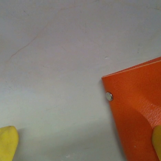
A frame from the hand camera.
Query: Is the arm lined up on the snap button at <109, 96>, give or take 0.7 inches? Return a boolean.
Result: false
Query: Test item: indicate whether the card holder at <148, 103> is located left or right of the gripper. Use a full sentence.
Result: The lateral correction needed for the card holder at <148, 103> is to the right.
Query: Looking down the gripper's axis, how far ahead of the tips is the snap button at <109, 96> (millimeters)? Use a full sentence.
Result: The fingertips would come level with the snap button at <109, 96> after a forward move of 9 millimeters.
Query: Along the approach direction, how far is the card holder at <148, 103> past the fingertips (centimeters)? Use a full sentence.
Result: Projected onto the approach axis, the distance from the fingertips to the card holder at <148, 103> comes to 0.5 centimeters.
